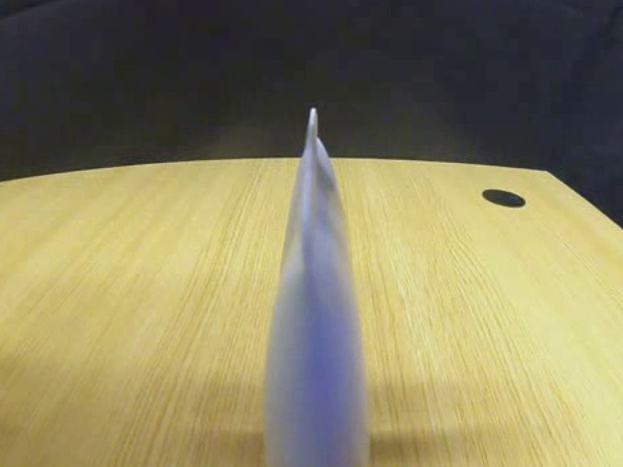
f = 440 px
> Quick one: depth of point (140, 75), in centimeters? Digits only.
48.8
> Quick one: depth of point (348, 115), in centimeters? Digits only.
53.6
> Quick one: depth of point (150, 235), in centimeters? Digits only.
39.3
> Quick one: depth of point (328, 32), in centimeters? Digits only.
46.2
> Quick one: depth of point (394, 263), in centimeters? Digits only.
34.5
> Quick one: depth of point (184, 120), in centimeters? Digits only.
53.7
